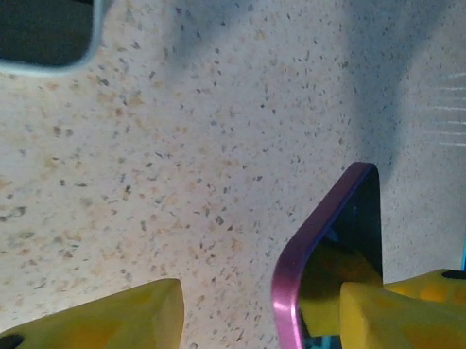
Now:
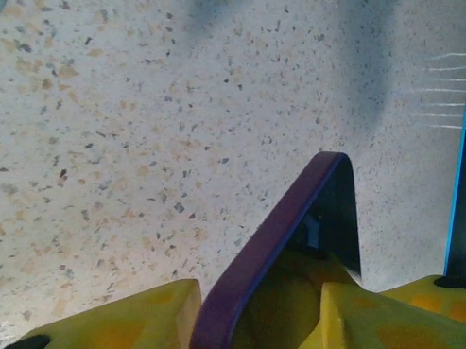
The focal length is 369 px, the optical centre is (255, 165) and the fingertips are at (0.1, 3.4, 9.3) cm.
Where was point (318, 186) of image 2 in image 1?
[345, 197]
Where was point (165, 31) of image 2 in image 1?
[213, 64]
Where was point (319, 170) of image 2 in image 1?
[350, 180]
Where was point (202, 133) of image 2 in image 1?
[241, 154]
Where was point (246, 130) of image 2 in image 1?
[278, 151]
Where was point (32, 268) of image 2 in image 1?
[100, 270]
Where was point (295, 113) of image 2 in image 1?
[321, 134]
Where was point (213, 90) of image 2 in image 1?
[251, 114]
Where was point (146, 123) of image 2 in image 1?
[195, 145]
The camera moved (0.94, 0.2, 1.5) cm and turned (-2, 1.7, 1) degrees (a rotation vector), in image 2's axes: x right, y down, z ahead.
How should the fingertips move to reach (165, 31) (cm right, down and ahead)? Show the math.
In image 1: (213, 64)
Lens distortion: small
With the camera's turn undone = (213, 64) rotated by (2, -1.7, -1) degrees = (199, 50)
Parallax in x = 199 - 165 = 34 px
Pixels from centre = 199 - 255 = -56 px
Depth = (focal length * move right - pixels from centre * move ahead) / parallax = (369 * 0.94 - (-56) * 1.5) / 34 = (346.86 - (-84)) / 34 = 430.86 / 34 = 12.7 cm
Right of the camera = (x - centre x) * depth / focal length = (165 - 255) * 12.7 / 369 = -3.1 cm
Down from the camera = (y - centre y) * depth / focal length = (31 - 165) * 12.7 / 369 = -4.6 cm
From the fingertips = (right, down, depth) - fingertips = (-3.1, -4.6, 12.7) - (0.1, 3.4, 9.3) = (-3.2, -8.0, 3.4) cm
Between the fingers? no
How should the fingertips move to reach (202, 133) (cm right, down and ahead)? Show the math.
In image 1: (241, 154)
Lens distortion: small
With the camera's turn undone = (241, 154) rotated by (2, -1.7, -1) degrees = (230, 141)
Parallax in x = 230 - 202 = 28 px
Pixels from centre = 230 - 255 = -25 px
Depth = (focal length * move right - pixels from centre * move ahead) / parallax = (369 * 0.94 - (-25) * 1.5) / 28 = (346.86 - (-37.5)) / 28 = 384.36 / 28 = 13.7 cm
Right of the camera = (x - centre x) * depth / focal length = (202 - 255) * 13.7 / 369 = -2.0 cm
Down from the camera = (y - centre y) * depth / focal length = (133 - 165) * 13.7 / 369 = -1.2 cm
From the fingertips = (right, down, depth) - fingertips = (-2.0, -1.2, 13.7) - (0.1, 3.4, 9.3) = (-2.1, -4.6, 4.4) cm
Between the fingers? no
